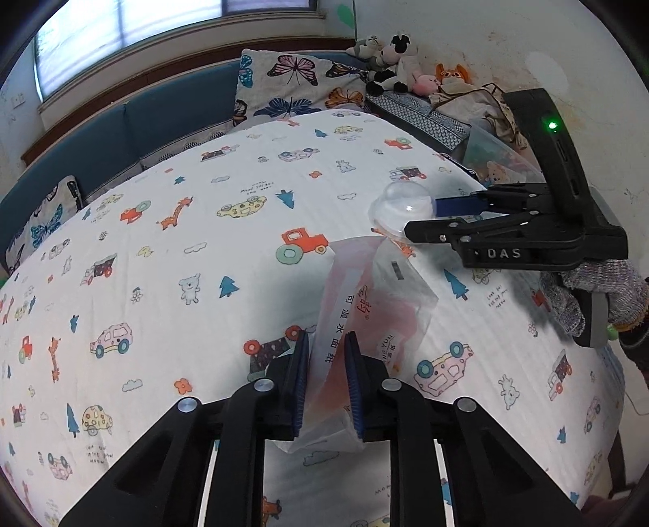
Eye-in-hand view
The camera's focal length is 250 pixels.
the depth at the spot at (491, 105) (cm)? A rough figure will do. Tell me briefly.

Maybe 62 cm.

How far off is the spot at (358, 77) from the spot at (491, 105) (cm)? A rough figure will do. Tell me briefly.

Approximately 60 cm.

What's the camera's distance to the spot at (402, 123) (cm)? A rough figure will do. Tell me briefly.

It's about 92 cm away.

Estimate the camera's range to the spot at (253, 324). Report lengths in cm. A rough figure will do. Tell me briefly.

Roughly 17 cm.

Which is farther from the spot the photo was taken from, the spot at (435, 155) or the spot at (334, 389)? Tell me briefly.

It's the spot at (435, 155).

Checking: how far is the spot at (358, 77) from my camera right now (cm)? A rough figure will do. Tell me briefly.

Approximately 87 cm.

